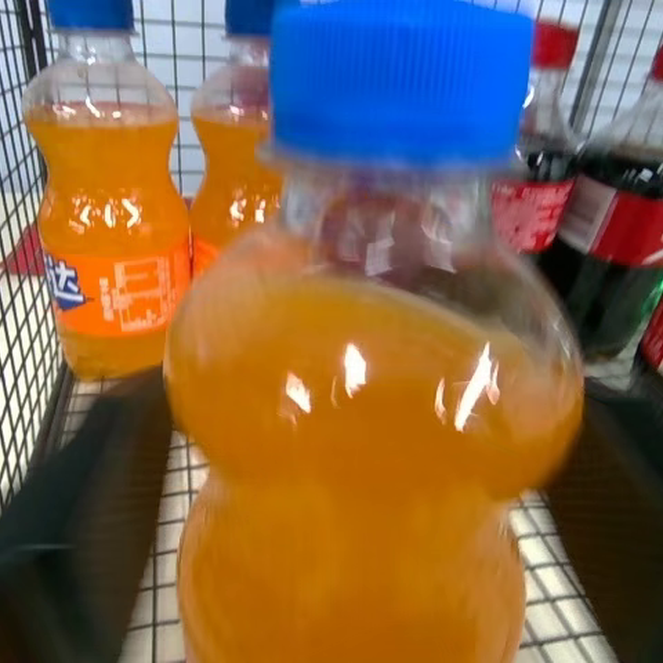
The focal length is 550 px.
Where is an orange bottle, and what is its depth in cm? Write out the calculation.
Location: (100, 118)
Edges: (45, 194), (170, 178)
Apparent size = sqrt((170 - 45)**2 + (194 - 178)**2) = 126 px
True size ~ 5.0 cm
Depth = focal length * true size / apparent size = 550 * 5.0 / 126 = 21.8 cm
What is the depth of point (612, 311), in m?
0.265
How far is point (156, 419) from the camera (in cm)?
8.2
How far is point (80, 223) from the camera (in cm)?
21.5
